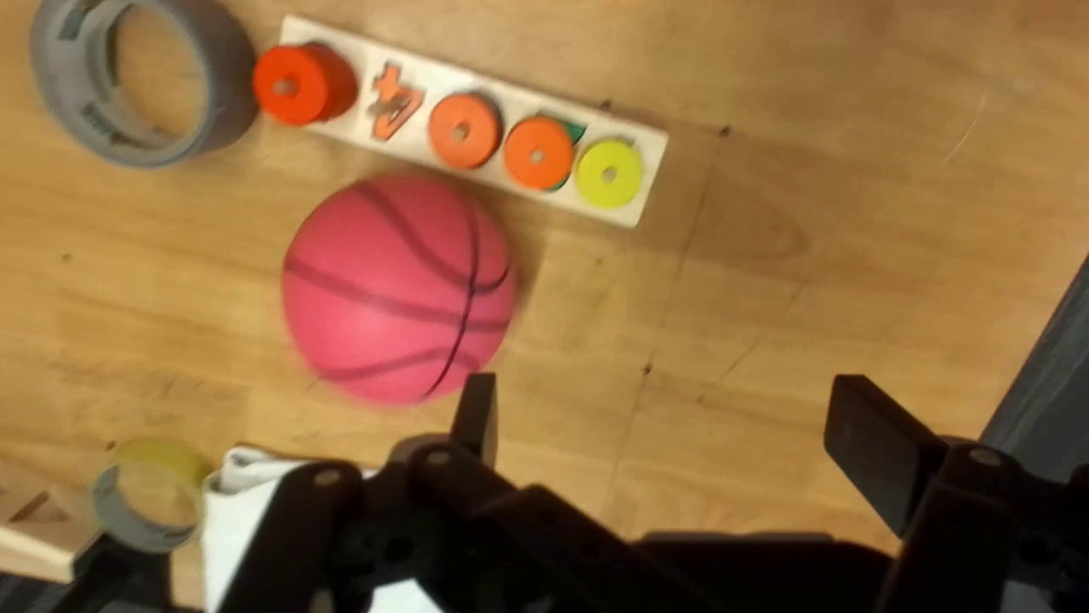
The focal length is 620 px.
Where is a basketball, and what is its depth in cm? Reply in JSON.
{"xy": [398, 277], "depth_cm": 28.9}
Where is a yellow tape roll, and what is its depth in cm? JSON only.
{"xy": [160, 456], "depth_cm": 44.3}
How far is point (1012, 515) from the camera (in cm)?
9.3
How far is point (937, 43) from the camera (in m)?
0.326
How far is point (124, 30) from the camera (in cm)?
35.2
